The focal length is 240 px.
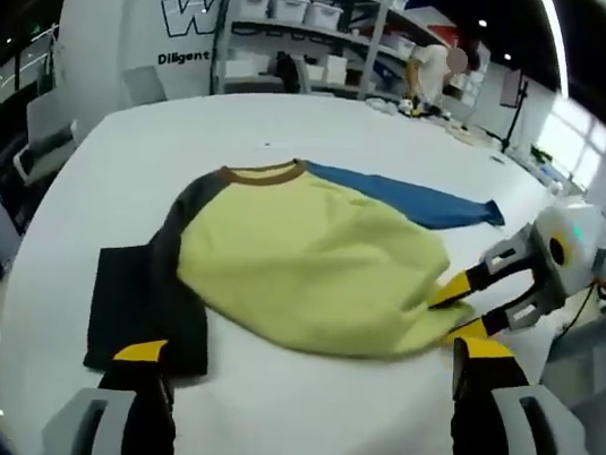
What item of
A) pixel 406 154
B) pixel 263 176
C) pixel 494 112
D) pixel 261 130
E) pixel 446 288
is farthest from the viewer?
pixel 494 112

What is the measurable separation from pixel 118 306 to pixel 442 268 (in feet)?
0.984

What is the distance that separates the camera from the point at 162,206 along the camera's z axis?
0.908 ft

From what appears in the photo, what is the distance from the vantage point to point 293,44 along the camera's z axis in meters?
2.167

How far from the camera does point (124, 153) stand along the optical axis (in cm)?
38.2

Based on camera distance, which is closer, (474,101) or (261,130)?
(261,130)

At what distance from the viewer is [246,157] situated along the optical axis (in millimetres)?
406

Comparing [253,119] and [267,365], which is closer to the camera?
[267,365]

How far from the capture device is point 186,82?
1.906 meters

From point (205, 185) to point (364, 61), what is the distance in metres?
3.304

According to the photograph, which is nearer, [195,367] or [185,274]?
[195,367]

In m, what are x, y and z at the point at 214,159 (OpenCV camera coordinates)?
(-0.154, -0.120, 0.388)

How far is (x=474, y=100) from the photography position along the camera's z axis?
334.2 centimetres

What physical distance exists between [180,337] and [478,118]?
17.425 feet

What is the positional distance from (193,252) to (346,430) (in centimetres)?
20.4

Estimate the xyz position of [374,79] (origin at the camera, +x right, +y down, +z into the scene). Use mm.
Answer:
(999, -2153, 2896)

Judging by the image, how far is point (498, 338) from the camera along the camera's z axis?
18.6cm

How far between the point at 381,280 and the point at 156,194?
1.005ft

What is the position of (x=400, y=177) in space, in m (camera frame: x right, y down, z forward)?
(0.193, -0.102, 0.446)

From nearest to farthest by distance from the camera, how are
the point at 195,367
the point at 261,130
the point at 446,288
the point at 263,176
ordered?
the point at 195,367
the point at 446,288
the point at 263,176
the point at 261,130

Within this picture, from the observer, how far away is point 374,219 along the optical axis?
0.762 feet

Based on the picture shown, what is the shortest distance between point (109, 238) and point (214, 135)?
1.094 ft

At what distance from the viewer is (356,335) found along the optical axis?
164 millimetres
